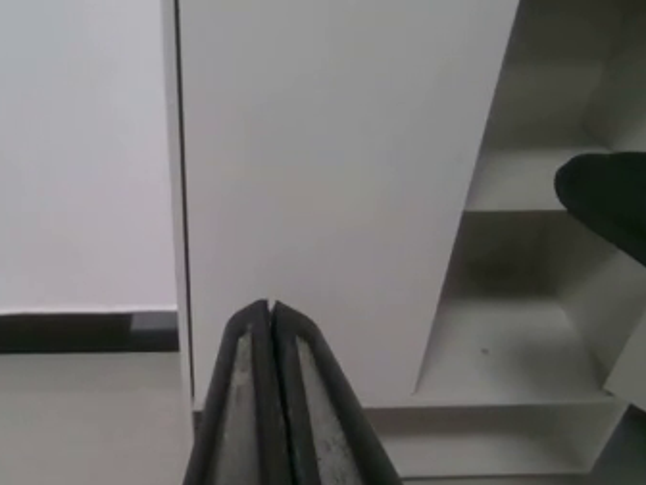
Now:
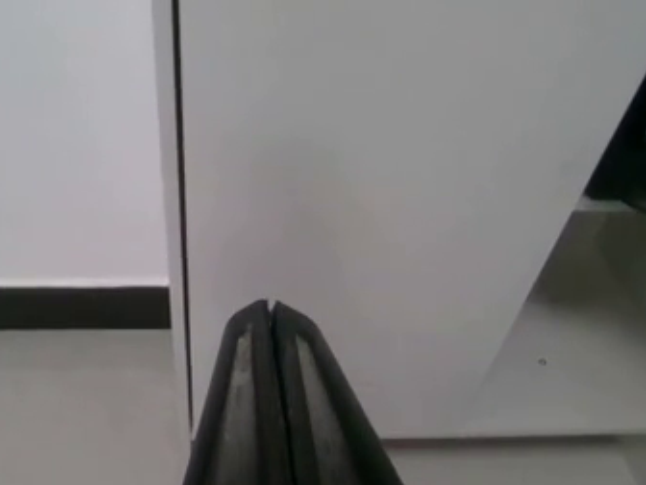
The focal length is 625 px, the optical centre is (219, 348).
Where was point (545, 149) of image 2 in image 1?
[433, 148]
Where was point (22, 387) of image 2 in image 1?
[49, 395]
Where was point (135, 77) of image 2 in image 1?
[146, 135]
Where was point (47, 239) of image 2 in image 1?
[73, 269]
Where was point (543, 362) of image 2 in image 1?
[480, 348]
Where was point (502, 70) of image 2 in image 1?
[394, 94]
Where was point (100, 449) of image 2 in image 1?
[117, 440]
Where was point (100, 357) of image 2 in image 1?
[115, 370]
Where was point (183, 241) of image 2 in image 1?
[187, 224]
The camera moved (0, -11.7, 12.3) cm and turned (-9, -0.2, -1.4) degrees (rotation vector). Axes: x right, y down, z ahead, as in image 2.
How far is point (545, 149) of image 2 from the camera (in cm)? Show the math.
Same point in image 1: (433, 148)
Lens distortion: small
With the camera's turn undone = (433, 148) rotated by (9, 0.2, 1.4) degrees = (456, 39)
Shift in y = 39 - 149 = -110 px
Pixels from centre = 39 - 348 = -309 px
Depth = (focal length × move down - pixels from centre × move ahead) / shift = (625 × (-11.7) - (-309) × 12.3) / (-110) = (-7312.5 - (-3800.7)) / (-110) = -3511.8 / (-110) = 31.9 cm
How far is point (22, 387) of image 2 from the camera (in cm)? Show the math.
Same point in image 1: (49, 395)
Lens distortion: small
With the camera's turn undone = (49, 395) rotated by (9, 0.2, 1.4) degrees = (51, 292)
Shift in y = 292 - 387 = -95 px
Pixels from centre = 292 - 348 = -56 px
Depth = (focal length × move down - pixels from centre × move ahead) / shift = (625 × (-11.7) - (-56) × 12.3) / (-95) = (-7312.5 - (-688.8)) / (-95) = -6623.7 / (-95) = 69.7 cm
